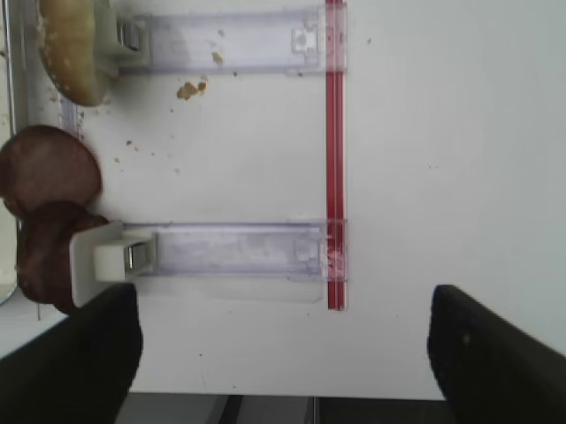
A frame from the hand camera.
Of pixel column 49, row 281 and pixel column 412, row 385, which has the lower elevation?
pixel column 412, row 385
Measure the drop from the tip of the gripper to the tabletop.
approximately 14.7 cm
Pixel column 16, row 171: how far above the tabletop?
approximately 4.4 cm
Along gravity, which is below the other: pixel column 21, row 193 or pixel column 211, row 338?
pixel column 211, row 338
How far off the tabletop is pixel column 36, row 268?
approximately 5.4 cm
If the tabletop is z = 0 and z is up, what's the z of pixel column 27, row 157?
approximately 3.9 cm
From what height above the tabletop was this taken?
approximately 26.3 cm
